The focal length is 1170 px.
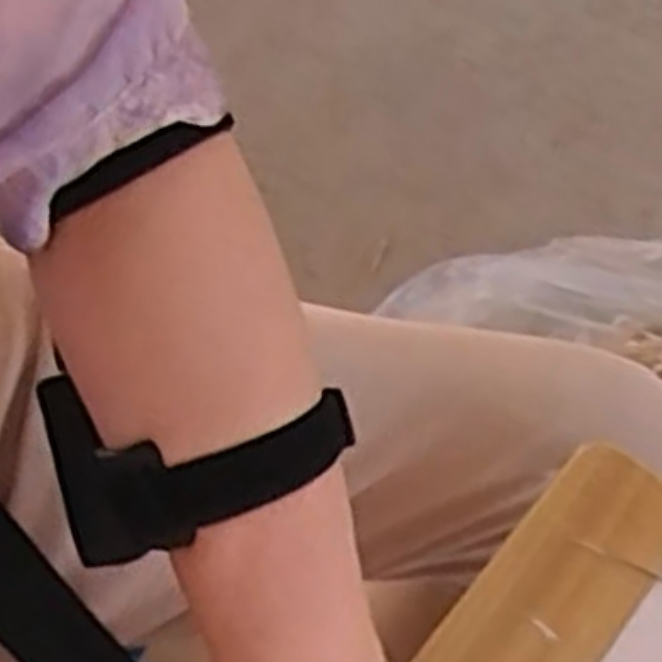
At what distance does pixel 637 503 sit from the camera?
0.47m

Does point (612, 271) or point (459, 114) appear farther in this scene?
point (459, 114)

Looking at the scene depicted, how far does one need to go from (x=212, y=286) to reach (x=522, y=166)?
2.926 ft

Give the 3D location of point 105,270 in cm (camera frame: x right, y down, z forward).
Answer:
(-6.3, -1.7, 33.7)

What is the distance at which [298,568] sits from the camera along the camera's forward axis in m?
0.36

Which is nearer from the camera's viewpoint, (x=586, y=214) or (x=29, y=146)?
(x=29, y=146)

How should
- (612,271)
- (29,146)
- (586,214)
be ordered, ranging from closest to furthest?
(29,146), (612,271), (586,214)

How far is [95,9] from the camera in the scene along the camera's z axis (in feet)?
1.01

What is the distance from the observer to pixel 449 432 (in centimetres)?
52.0

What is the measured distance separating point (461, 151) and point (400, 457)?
0.73 meters

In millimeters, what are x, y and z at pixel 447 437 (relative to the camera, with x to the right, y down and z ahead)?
(52, 47, 519)

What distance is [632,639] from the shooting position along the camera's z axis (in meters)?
0.46

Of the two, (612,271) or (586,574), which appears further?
(612,271)

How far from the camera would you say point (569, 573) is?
0.47m

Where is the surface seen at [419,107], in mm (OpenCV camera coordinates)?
(93, -236, 1226)

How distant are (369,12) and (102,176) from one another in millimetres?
1023

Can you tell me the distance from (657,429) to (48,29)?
34.6 centimetres

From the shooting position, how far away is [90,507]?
1.324 feet

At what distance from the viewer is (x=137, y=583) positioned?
47.4 cm

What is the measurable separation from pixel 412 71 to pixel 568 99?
0.17m

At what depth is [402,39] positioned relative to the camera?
1272mm

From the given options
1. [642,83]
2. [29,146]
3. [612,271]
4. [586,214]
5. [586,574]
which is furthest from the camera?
[642,83]
